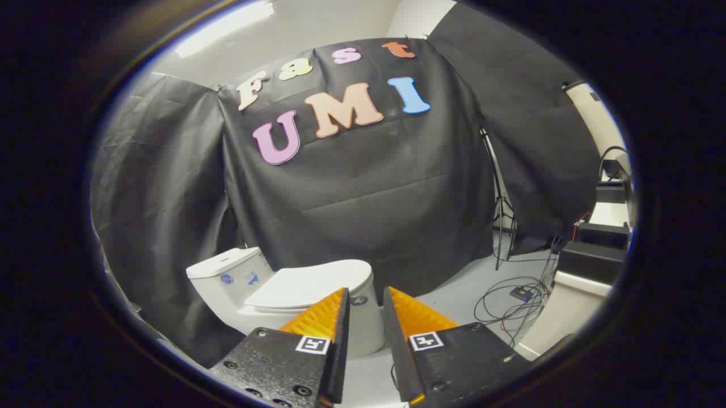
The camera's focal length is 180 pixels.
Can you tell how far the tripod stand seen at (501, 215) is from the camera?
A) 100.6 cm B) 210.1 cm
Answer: A
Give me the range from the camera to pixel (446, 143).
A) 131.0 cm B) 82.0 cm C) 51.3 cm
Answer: B
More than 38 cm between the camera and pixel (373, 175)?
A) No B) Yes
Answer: B
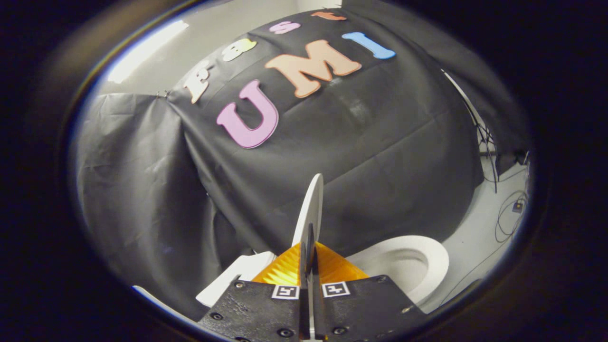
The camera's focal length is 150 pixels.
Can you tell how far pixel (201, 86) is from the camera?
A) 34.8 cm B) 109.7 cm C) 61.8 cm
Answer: C
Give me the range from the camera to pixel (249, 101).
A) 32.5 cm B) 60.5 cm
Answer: B
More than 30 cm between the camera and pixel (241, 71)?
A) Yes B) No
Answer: A
